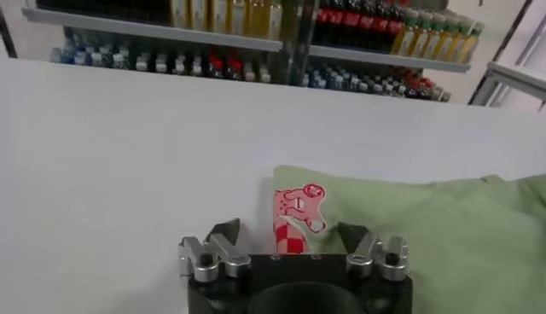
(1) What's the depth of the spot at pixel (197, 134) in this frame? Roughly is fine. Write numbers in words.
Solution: Thirty-five centimetres
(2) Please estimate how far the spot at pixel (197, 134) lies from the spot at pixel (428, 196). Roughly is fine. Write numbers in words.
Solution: Twenty-eight centimetres
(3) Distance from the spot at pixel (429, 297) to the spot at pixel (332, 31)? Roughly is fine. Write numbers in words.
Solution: One hundred nineteen centimetres
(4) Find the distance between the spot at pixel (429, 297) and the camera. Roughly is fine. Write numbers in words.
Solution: Twenty-two centimetres
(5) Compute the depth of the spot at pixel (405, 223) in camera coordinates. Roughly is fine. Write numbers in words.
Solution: Twenty-eight centimetres
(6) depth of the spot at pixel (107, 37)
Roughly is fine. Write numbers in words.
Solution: One hundred twenty centimetres
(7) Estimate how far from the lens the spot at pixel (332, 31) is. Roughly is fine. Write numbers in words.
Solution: One hundred twenty centimetres
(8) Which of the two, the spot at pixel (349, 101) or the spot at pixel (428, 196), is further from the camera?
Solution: The spot at pixel (349, 101)
